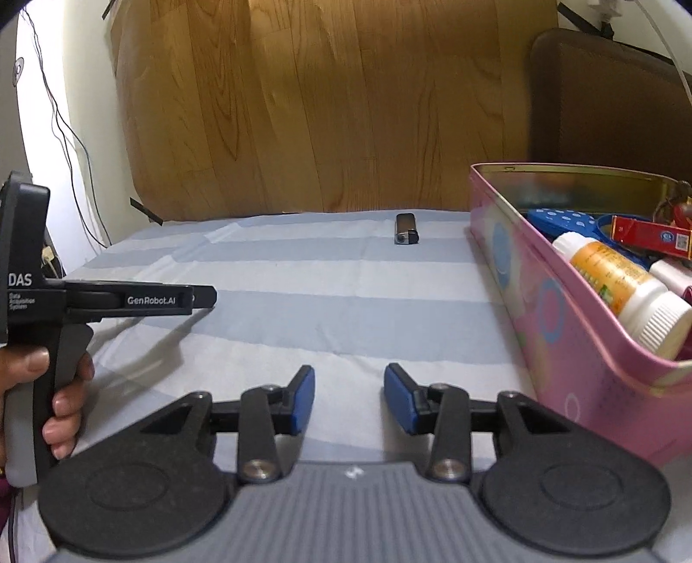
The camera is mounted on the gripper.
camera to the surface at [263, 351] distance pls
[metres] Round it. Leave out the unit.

0.20

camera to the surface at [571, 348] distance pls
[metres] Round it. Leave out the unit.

0.09

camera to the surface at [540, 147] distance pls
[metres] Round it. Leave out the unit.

0.33

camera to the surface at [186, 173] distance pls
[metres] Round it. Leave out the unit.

0.48

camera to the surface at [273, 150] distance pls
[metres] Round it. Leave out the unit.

0.42

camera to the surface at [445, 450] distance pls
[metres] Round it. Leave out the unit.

0.06

